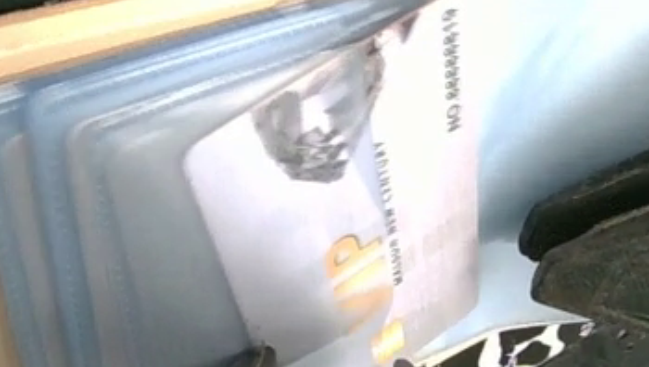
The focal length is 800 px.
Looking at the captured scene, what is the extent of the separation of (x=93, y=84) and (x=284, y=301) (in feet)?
0.181

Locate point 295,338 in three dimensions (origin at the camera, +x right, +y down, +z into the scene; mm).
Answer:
(-5, 29, 150)

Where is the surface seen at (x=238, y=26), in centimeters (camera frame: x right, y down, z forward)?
(-1.2, -2.1, 11.5)

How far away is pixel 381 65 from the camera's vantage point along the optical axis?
5.11 inches

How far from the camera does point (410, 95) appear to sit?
0.137m

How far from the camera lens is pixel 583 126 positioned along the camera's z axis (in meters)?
0.176

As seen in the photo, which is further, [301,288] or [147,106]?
[301,288]

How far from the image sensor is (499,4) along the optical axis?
0.141m

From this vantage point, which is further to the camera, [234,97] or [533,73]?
[533,73]

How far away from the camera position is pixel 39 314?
0.118 meters

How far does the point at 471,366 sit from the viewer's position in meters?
0.219

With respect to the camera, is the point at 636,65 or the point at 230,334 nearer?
the point at 230,334

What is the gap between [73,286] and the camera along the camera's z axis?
0.118 meters

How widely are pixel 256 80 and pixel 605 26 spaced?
0.081 metres

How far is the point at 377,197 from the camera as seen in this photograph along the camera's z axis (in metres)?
0.144

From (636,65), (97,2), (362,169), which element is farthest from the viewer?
(636,65)

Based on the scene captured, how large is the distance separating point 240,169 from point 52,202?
28 mm

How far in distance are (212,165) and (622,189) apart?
9.2 centimetres

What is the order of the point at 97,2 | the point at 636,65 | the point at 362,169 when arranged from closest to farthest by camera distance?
the point at 97,2, the point at 362,169, the point at 636,65

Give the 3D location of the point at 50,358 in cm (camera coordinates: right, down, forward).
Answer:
(-4.2, 2.7, 12.2)

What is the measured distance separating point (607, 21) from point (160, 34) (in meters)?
0.095

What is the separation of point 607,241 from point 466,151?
0.032 metres

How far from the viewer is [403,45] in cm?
13.1
